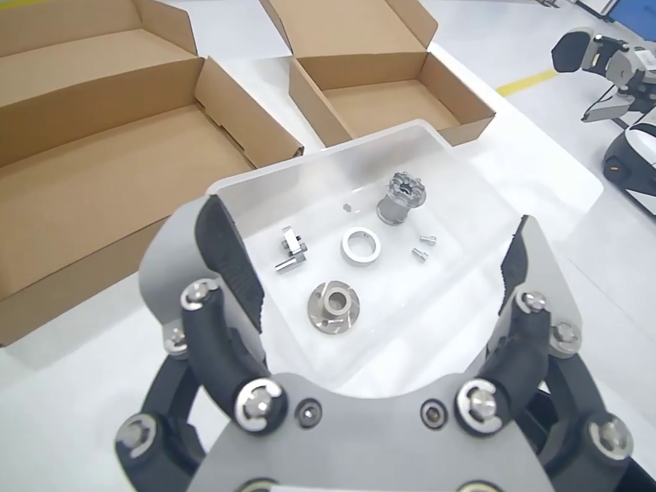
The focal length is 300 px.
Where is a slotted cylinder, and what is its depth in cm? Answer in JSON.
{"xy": [400, 196], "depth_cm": 38.9}
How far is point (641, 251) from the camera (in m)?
1.50
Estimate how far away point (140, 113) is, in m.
0.40
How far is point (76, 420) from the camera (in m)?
0.22
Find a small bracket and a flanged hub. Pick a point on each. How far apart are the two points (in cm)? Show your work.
Small bracket: pixel (291, 249), depth ≈ 34.0 cm
Flanged hub: pixel (334, 305), depth ≈ 33.1 cm
Offset across the image ≈ 7.8 cm
Depth offset = 34.0 - 33.1 = 0.9 cm
Distance = √(offset across the image² + depth offset²) = √(7.8² + 0.9²) = 7.9 cm
